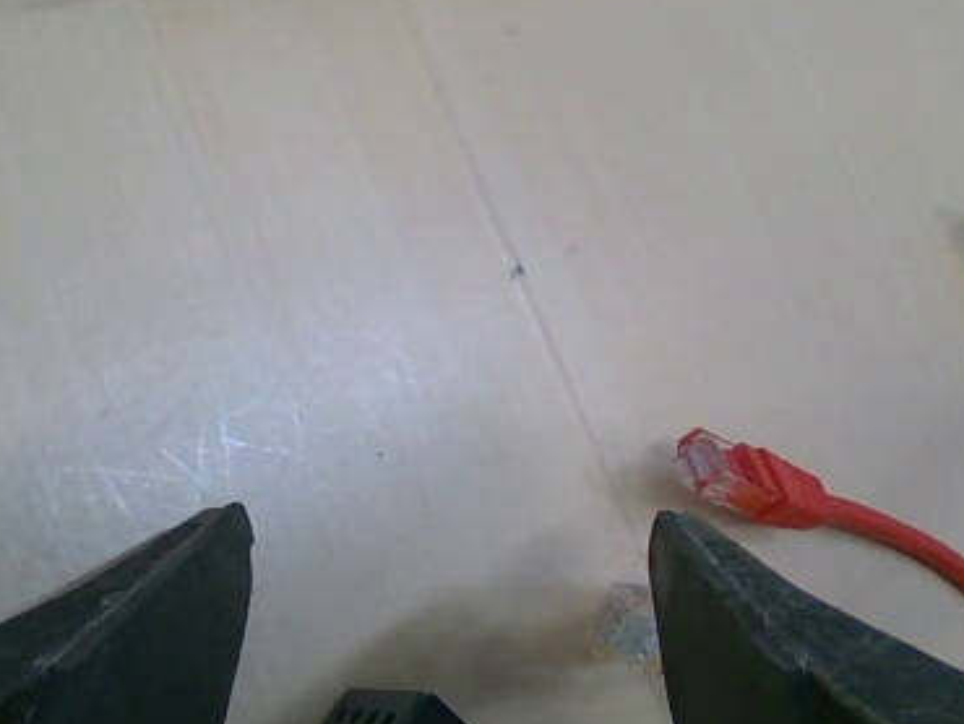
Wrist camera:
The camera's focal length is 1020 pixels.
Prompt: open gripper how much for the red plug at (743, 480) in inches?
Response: 0.5

